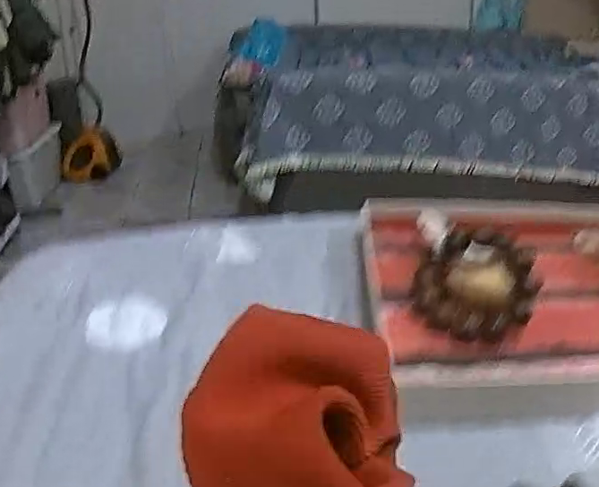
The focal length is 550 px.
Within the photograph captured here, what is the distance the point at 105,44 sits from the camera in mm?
3196

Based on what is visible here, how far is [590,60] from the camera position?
9.198ft

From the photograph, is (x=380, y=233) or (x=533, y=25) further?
(x=533, y=25)

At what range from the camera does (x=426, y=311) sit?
14.82 inches

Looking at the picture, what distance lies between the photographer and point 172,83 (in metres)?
3.37

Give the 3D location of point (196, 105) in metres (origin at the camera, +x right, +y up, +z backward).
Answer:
(-0.657, 0.905, -3.454)

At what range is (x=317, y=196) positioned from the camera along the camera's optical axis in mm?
1646

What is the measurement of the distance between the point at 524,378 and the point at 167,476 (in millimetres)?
198

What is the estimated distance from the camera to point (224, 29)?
128.80 inches

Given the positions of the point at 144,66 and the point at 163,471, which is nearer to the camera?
the point at 163,471

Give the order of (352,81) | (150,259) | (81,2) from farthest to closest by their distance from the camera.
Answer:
(81,2) > (352,81) > (150,259)

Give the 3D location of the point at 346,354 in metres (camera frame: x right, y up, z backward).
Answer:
(0.008, -0.018, -0.087)

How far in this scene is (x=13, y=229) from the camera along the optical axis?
2361 millimetres

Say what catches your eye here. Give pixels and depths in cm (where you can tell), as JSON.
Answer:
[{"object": "white patterned table", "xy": [55, 422], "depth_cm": 29.5}, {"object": "bed", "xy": [467, 117], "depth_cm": 157.2}, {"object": "orange fabric scrunchie", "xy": [297, 440], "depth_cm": 7.1}, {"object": "beaded bracelet", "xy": [476, 283]}]

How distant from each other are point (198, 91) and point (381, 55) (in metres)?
1.19

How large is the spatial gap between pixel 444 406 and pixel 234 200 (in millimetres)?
2330

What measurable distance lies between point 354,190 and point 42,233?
5.115 ft

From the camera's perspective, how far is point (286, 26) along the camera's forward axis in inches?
127.96
